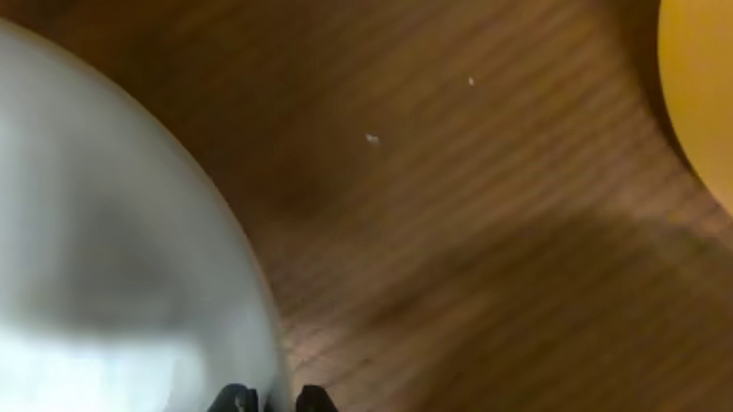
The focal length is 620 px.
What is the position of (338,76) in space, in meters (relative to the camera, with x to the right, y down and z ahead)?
(-0.006, -0.026, 0.125)

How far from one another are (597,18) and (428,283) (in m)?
0.064

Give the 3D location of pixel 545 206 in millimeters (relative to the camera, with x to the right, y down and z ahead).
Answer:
(37, 0, 136)

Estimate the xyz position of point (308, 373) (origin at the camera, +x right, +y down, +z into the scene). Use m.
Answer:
(-0.013, 0.035, 0.130)

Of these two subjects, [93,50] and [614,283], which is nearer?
[93,50]

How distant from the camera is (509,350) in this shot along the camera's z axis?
5.41 inches

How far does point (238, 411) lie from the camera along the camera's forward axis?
79mm

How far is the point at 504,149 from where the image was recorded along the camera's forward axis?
0.437 feet

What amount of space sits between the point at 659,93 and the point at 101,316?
0.406 feet

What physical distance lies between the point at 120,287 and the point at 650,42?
0.119 m

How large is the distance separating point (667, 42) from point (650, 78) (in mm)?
12

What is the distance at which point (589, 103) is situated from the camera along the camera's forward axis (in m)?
0.136

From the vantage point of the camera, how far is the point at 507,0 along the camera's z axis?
13.1cm

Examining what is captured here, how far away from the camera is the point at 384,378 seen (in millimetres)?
133

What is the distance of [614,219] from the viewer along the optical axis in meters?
0.139

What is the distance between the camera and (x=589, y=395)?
0.142 m

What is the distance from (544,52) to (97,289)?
10.3cm

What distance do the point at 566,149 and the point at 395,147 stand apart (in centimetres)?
3.6

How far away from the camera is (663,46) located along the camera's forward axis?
128mm

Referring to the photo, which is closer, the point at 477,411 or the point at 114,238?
the point at 114,238
